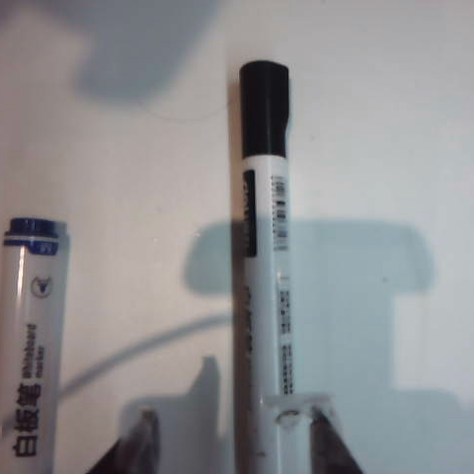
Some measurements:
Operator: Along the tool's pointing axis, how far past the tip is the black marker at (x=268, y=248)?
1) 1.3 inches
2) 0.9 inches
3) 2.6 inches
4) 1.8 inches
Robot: 3)
